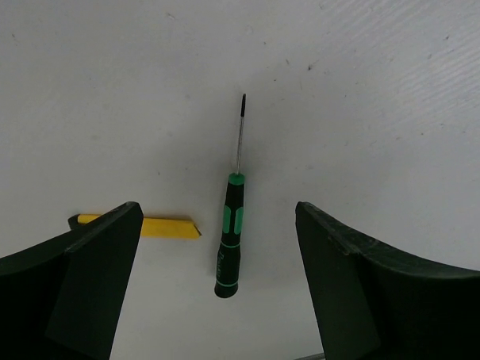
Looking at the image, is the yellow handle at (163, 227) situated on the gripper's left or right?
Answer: For the yellow handle at (163, 227), it's left.
